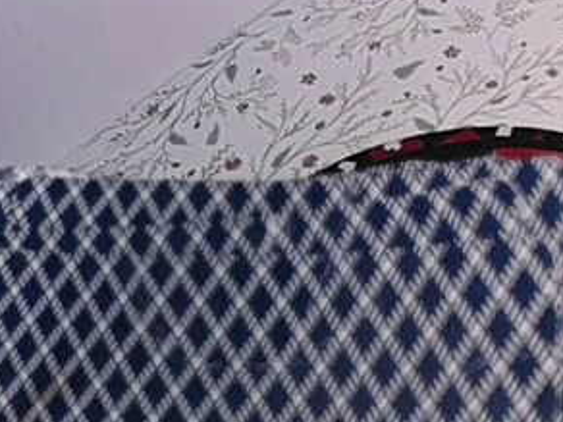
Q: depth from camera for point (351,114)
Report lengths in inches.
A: 22.9in, roughly.
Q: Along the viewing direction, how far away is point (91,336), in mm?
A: I'd estimate 64mm.
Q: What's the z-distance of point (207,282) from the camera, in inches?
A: That's 2.5in.
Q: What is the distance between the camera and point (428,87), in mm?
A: Approximately 571mm.
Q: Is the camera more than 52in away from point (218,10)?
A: no
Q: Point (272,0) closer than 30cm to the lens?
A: no
